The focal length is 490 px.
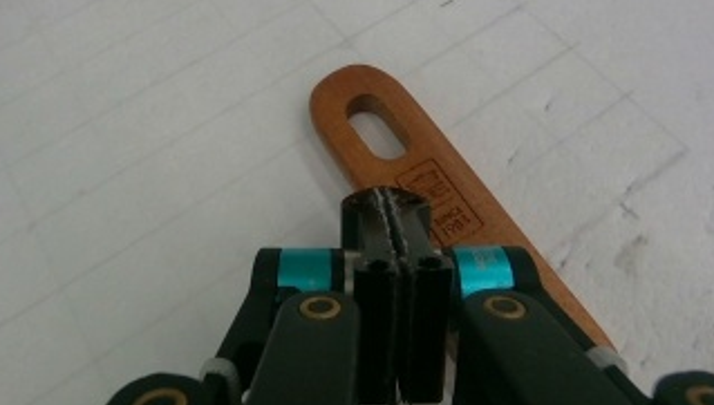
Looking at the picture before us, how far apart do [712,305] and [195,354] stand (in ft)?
0.368

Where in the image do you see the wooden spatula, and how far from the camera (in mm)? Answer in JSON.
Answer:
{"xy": [406, 173], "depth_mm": 117}

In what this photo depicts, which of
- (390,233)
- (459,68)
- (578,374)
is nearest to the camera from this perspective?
(578,374)

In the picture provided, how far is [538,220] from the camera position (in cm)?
11.6

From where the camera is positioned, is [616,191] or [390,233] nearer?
[390,233]

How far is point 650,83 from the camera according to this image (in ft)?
0.431

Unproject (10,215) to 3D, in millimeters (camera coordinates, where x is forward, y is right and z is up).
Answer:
(115, -86, -3)

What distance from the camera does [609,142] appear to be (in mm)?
124

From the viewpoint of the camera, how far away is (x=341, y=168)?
0.119 m

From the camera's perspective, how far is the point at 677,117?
5.01 inches

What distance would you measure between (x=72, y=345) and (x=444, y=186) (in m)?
0.091

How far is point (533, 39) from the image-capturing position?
137 millimetres

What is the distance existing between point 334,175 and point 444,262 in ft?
0.172

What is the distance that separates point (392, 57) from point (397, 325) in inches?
3.29

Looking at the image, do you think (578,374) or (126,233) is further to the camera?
(126,233)

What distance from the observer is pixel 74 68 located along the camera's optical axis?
0.133m

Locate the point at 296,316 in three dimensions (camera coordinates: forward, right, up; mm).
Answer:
(64, -8, -15)

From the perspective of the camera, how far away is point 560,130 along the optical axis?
0.125 metres
